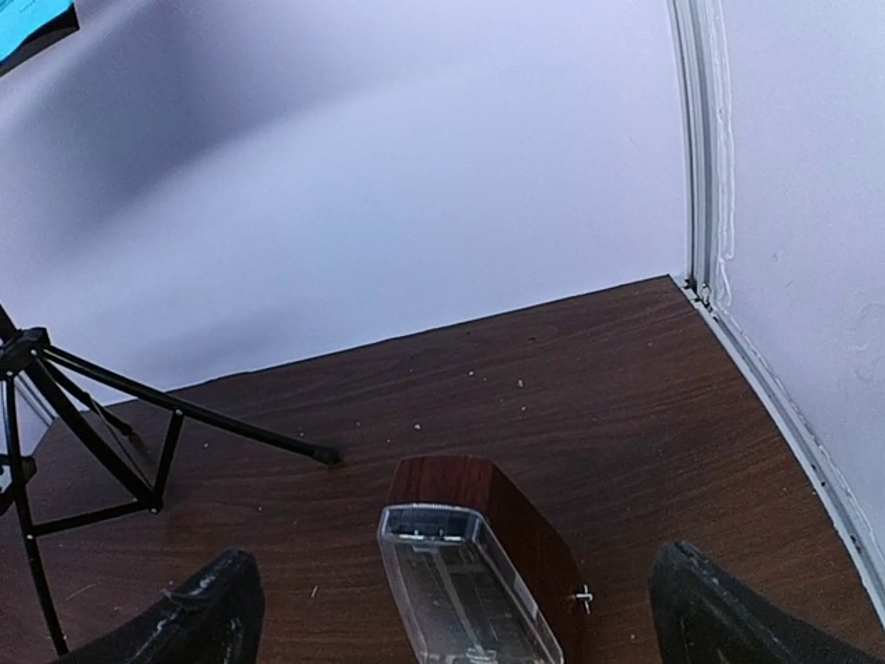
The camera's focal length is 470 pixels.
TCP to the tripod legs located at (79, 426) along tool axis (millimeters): 219
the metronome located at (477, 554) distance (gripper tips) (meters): 0.059
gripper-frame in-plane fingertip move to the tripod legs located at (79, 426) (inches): left by 14.0 and down by 5.4
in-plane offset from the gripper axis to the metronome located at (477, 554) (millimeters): right by 8 and down by 41
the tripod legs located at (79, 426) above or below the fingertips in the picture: above
